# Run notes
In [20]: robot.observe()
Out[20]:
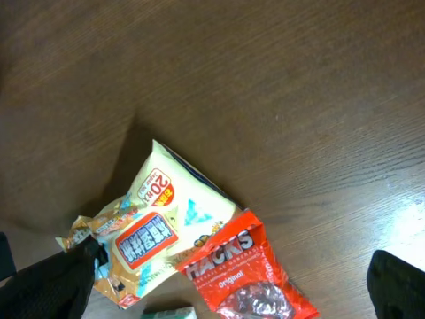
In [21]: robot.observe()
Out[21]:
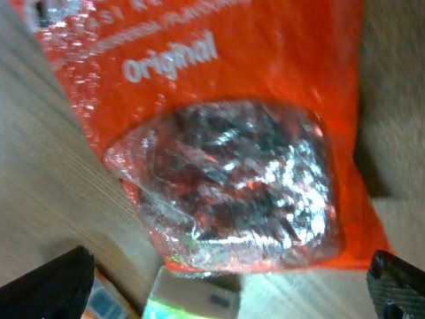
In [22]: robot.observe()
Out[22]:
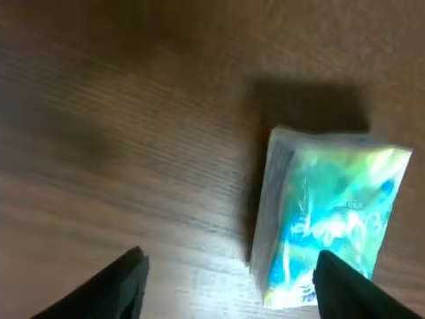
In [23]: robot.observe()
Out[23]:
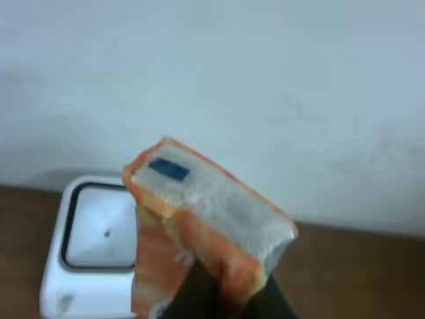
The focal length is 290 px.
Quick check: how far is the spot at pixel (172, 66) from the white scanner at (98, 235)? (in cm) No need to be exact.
17 cm
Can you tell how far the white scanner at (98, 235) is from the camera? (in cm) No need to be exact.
28 cm
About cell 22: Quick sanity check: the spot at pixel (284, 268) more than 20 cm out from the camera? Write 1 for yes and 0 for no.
0
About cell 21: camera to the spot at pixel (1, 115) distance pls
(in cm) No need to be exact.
16 cm
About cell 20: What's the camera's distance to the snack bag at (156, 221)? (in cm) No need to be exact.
32 cm
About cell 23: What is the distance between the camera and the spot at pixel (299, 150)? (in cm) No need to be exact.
35 cm
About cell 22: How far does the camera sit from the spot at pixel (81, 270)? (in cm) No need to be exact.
13 cm
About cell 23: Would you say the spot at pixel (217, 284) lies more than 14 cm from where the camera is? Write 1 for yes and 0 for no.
0
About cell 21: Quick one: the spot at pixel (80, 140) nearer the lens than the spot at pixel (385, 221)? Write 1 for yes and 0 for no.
0
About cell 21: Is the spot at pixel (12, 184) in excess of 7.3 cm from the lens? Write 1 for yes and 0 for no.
1
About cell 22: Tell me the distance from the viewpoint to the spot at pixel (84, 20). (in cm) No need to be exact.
10 cm
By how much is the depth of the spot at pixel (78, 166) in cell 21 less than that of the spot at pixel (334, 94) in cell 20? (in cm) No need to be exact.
14 cm
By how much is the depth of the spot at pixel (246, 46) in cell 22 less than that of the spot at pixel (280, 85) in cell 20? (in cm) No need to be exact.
20 cm
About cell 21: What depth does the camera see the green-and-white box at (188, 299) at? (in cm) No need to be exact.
17 cm
